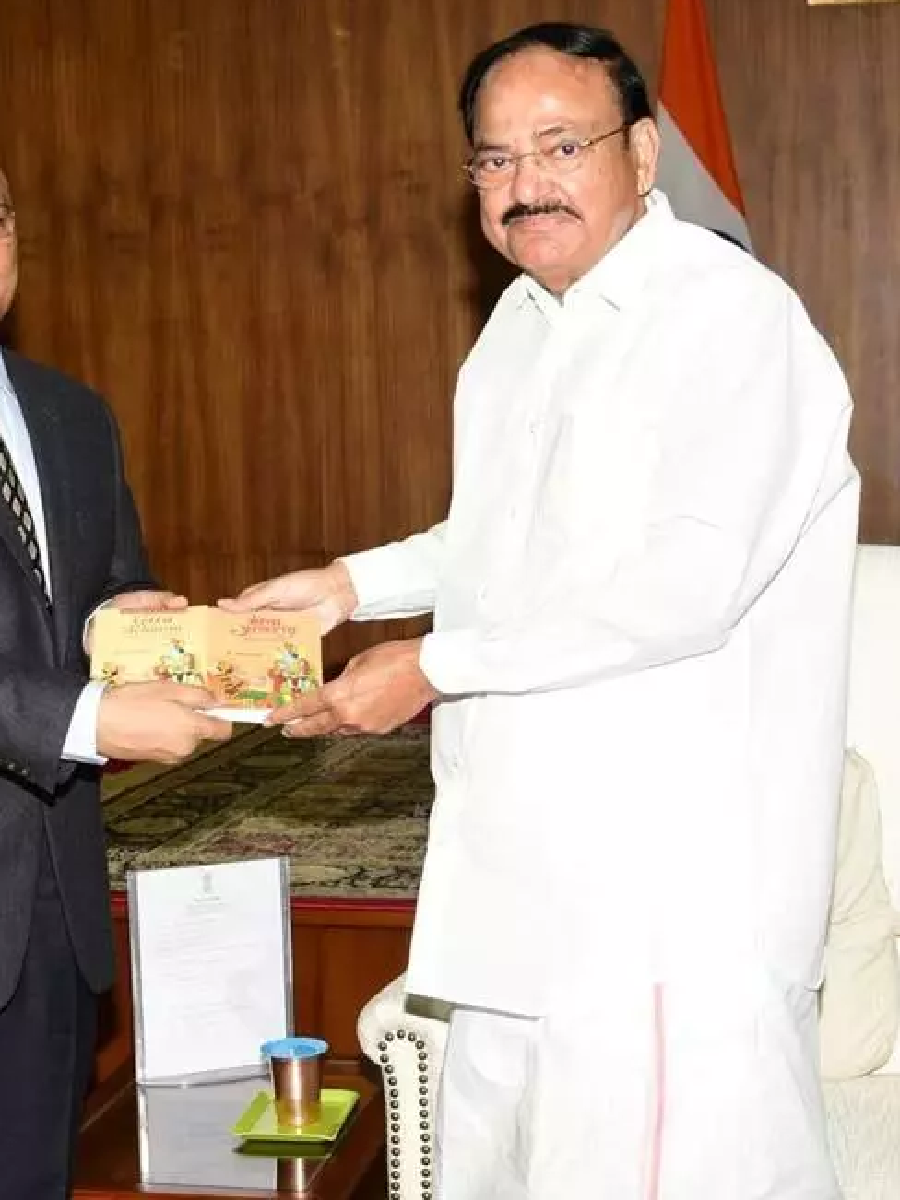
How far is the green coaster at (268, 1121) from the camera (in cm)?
271.1
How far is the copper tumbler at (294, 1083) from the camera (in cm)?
270.3
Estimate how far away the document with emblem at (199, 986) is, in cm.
287.7
